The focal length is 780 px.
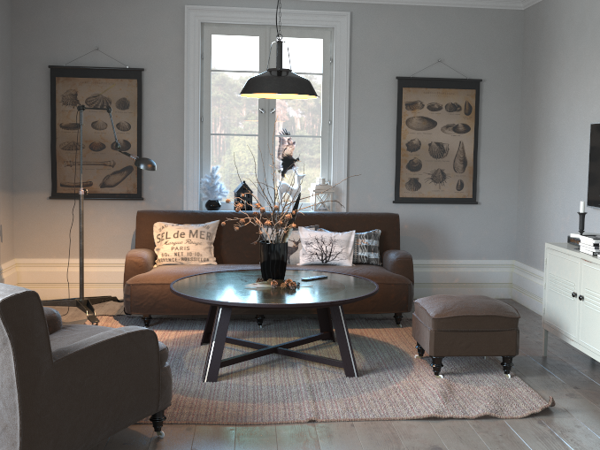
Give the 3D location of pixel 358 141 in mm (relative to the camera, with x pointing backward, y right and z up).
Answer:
(-7010, 530, 747)

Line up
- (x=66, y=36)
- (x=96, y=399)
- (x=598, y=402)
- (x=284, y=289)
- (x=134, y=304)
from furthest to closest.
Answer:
(x=66, y=36) → (x=134, y=304) → (x=284, y=289) → (x=598, y=402) → (x=96, y=399)

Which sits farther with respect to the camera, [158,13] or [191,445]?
[158,13]

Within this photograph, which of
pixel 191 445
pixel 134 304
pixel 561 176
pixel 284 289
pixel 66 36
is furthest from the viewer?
pixel 66 36

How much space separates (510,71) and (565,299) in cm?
294

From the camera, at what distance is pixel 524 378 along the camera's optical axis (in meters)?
4.63

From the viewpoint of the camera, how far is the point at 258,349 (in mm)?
5068

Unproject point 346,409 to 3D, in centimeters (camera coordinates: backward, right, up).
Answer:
(-404, 24, -95)

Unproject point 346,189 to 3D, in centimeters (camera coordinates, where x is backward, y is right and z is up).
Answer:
(-700, 42, 32)

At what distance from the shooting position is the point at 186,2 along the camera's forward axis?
6.80 m

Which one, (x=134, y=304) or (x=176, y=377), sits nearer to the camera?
(x=176, y=377)

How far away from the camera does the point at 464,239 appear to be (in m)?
7.16

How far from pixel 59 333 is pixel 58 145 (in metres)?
3.35

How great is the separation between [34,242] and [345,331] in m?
3.45

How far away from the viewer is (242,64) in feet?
22.7

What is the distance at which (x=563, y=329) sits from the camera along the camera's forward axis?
4.81 metres

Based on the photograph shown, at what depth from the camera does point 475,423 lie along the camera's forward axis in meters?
3.88

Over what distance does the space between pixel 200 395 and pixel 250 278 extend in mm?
1080

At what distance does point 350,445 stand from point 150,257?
2.92 m

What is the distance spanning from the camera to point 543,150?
651cm

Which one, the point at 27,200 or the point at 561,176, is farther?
the point at 27,200

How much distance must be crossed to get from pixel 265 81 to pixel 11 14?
3.16 m

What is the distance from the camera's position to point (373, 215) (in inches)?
256
